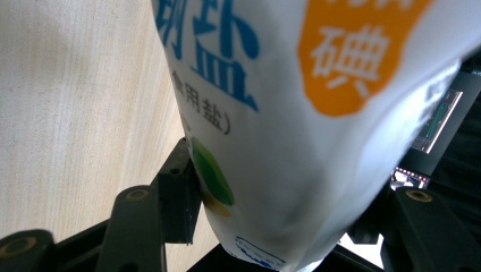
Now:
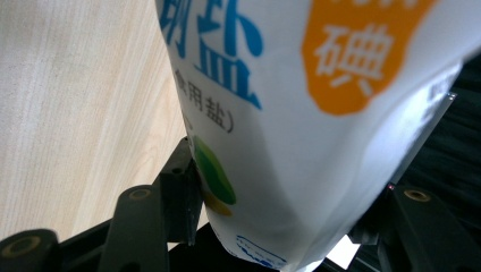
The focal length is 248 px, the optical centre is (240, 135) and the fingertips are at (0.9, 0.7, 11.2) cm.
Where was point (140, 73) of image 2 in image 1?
[157, 86]
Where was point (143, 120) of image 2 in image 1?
[164, 132]
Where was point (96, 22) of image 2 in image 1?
[113, 41]
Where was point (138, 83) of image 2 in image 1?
[157, 96]
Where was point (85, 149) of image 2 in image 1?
[112, 164]
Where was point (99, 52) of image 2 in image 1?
[117, 71]
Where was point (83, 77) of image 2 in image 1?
[105, 96]
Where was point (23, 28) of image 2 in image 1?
[48, 56]
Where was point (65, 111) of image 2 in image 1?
[91, 130]
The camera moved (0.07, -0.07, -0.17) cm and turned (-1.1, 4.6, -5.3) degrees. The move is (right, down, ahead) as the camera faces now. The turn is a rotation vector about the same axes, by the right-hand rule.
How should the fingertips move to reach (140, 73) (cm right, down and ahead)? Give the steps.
Match in image 1: (157, 86)
Lens distortion: small
Corrected for the turn = (157, 86) rotated by (1.1, -4.6, 5.3) degrees = (139, 71)
Disparity in y = 71 - 73 = -2 px, too small to triangulate
Depth ≈ 19.8 cm
Right of the camera = (x - centre x) * depth / focal length = (140 - 240) * 19.8 / 248 = -8.0 cm
Down from the camera = (y - centre y) * depth / focal length = (73 - 135) * 19.8 / 248 = -5.0 cm
From the fingertips = (right, down, depth) - fingertips = (-8.0, -5.0, 19.8) - (0.9, 0.7, 11.2) = (-8.9, -5.7, 8.6) cm
Would the fingertips close on that exact spot? no
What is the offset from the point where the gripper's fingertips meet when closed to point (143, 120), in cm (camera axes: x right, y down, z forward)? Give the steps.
Match in image 1: (164, 132)
Lens distortion: small
Corrected for the turn = (164, 132) rotated by (1.1, -4.6, 5.3) degrees = (142, 119)
Disparity in x = 142 - 143 = -1 px, too small to triangulate
Depth ≈ 22.7 cm
Right of the camera = (x - centre x) * depth / focal length = (143 - 240) * 22.7 / 248 = -8.9 cm
Down from the camera = (y - centre y) * depth / focal length = (120 - 135) * 22.7 / 248 = -1.4 cm
From the fingertips = (right, down, depth) - fingertips = (-8.9, -1.4, 22.7) - (0.9, 0.7, 11.2) = (-9.8, -2.1, 11.5) cm
Would the fingertips close on that exact spot? no
